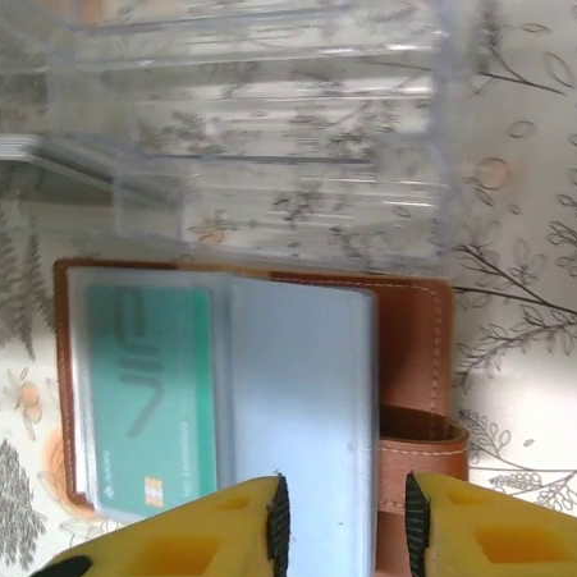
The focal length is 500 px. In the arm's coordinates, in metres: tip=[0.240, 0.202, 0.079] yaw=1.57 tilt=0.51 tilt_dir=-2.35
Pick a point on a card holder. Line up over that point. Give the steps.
Card holder: at (420, 440)
Spot straight below the gripper: (414, 416)
Offset right in the picture ≈ 0.002 m
Offset up in the picture ≈ -0.006 m
Picture right, in the arm's axes = (cos(yaw), sin(yaw)) = (cos(1.57), sin(1.57)) = (0.001, 1.000)
Picture up, in the arm's axes = (-sin(yaw), cos(yaw)) = (-1.000, 0.001)
Move = offset right * picture right + offset up * picture up = 0.002 * (0.001, 1.000) + (-0.006) * (-1.000, 0.001) = (0.006, 0.002) m
Goal = tip + move = (0.240, 0.202) + (0.006, 0.002) = (0.246, 0.204) m
Length of the move = sqrt(0.006^2 + 0.002^2) = 0.006 m
Already lined up (within 0.02 m)? 0.006 < 0.02, so yes
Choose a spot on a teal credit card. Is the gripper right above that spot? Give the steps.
Teal credit card: at (150, 333)
Spot straight below the gripper: (414, 416)
Offset right in the picture ≈ -0.092 m
Offset up in the picture ≈ 0.021 m
Picture right, in the arm's axes = (cos(yaw), sin(yaw)) = (cos(1.57), sin(1.57)) = (0.001, 1.000)
Picture up, in the arm's axes = (-sin(yaw), cos(yaw)) = (-1.000, 0.001)
Move = offset right * picture right + offset up * picture up = -0.092 * (0.001, 1.000) + 0.021 * (-1.000, 0.001) = (-0.021, -0.092) m
Goal = tip + move = (0.240, 0.202) + (-0.021, -0.092) = (0.219, 0.110) m
Length of the move = sqrt((-0.021)^2 + (-0.092)^2) = 0.094 m
Lined up (within 0.02 m)? 0.094 >= 0.02, so no
